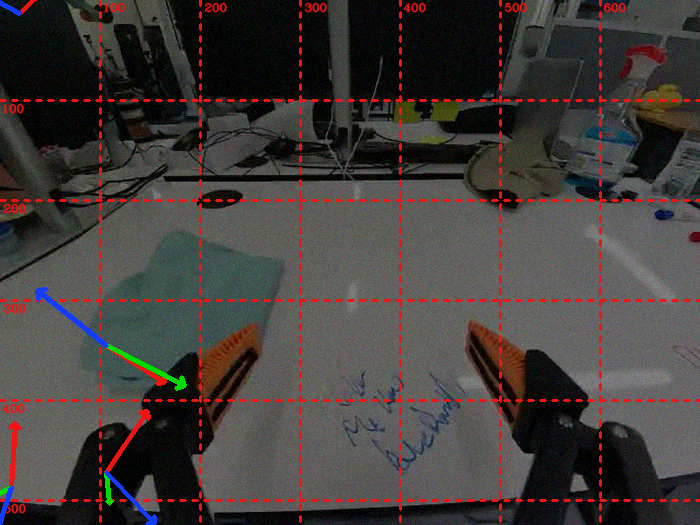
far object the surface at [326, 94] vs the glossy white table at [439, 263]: surface at [326, 94]
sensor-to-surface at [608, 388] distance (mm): 231
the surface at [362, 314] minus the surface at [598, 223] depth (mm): -166
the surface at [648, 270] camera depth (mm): 363
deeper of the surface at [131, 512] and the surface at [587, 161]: surface at [587, 161]
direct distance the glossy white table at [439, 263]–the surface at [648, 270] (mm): 302
